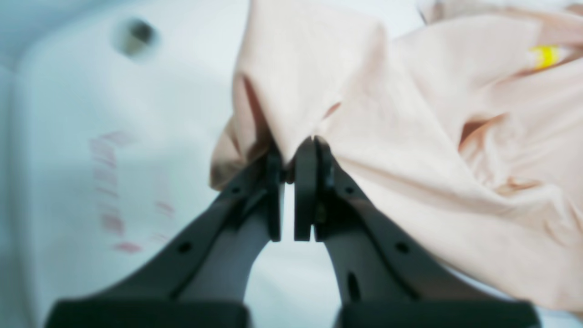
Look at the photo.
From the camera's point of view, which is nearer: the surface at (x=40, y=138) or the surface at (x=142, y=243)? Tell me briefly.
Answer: The surface at (x=142, y=243), by the look of it.
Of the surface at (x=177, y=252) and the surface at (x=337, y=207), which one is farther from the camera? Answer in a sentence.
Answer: The surface at (x=337, y=207) is deeper.
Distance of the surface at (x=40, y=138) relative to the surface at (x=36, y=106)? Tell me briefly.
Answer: Roughly 6.4 cm in a straight line.
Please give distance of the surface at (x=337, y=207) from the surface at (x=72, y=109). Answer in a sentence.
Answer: That's roughly 49.0 cm.
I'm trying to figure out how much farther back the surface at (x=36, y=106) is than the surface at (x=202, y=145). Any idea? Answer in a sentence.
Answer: The surface at (x=36, y=106) is 6.6 cm farther back.
